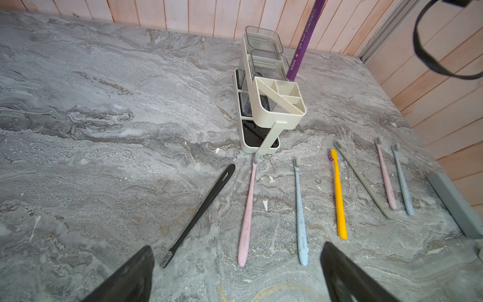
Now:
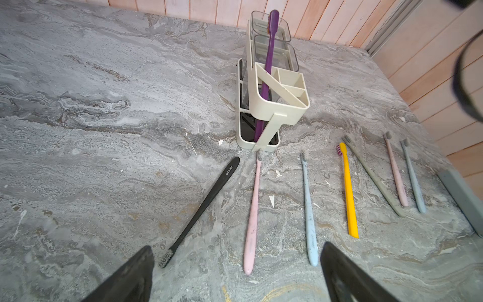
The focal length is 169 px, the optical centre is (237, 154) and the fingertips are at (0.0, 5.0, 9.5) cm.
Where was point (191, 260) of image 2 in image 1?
[189, 260]
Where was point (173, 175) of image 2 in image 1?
[173, 181]
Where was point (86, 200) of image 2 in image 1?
[94, 206]
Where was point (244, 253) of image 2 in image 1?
[238, 254]
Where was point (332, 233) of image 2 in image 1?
[322, 235]
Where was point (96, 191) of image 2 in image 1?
[103, 197]
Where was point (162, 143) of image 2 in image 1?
[163, 152]
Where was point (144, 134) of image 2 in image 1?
[146, 144]
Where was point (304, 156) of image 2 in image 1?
[296, 162]
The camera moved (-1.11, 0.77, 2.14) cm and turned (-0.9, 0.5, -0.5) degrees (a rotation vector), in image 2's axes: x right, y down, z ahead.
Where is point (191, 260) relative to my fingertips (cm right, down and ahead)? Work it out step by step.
In image 1: (189, 260)
Lens distortion: small
Corrected for the turn = (189, 260) rotated by (0.9, -0.5, 0.5) degrees = (187, 256)
Parallax in x = 187 - 191 = -4 px, too small to triangulate
Estimated depth ≈ 22.1 cm
Right of the camera ≈ -6.0 cm
Down from the camera ≈ 12.9 cm
From the fingertips = (right, down, depth) - fingertips = (-6.0, 12.9, 22.1) - (0.0, 5.0, 9.5) = (-6.0, 7.9, 12.6) cm
If I closed now, would that point be between the fingertips? no
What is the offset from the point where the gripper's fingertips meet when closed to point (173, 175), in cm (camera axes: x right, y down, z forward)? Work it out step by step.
In image 1: (173, 181)
Lens distortion: small
Corrected for the turn = (173, 181) rotated by (0.9, -0.5, 0.5) degrees = (171, 178)
Parallax in y = 178 - 175 = 3 px, too small to triangulate
Estimated depth ≈ 26.5 cm
Right of the camera ≈ -9.9 cm
Down from the camera ≈ 3.0 cm
From the fingertips = (right, down, depth) - fingertips = (-9.9, 3.0, 26.5) - (0.0, 5.0, 9.5) = (-9.9, -2.0, 17.0) cm
If I closed now, would that point be between the fingertips? no
